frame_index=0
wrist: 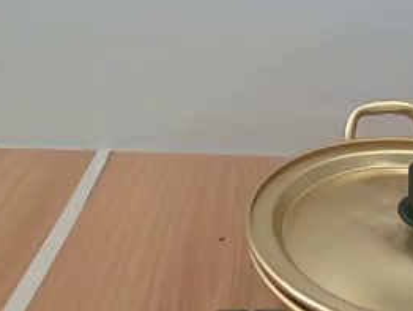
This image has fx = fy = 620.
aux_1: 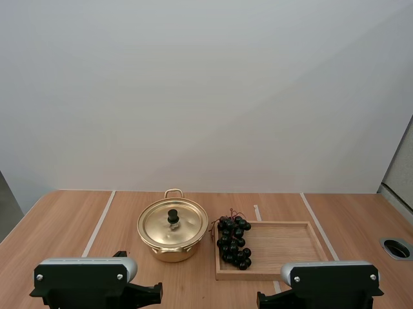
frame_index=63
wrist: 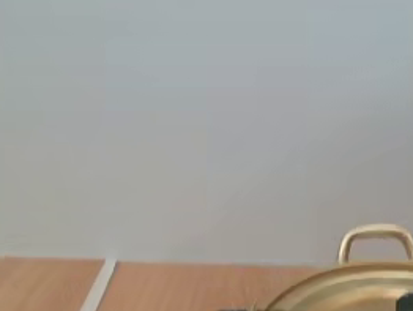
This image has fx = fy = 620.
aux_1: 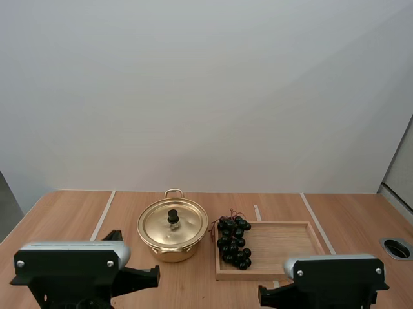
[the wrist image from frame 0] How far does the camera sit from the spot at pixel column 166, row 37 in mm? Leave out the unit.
463
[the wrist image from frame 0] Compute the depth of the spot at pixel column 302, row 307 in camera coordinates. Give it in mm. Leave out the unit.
234
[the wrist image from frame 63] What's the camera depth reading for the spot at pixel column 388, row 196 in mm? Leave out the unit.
480
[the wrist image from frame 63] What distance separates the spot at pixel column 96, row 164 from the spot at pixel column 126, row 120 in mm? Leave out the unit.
46
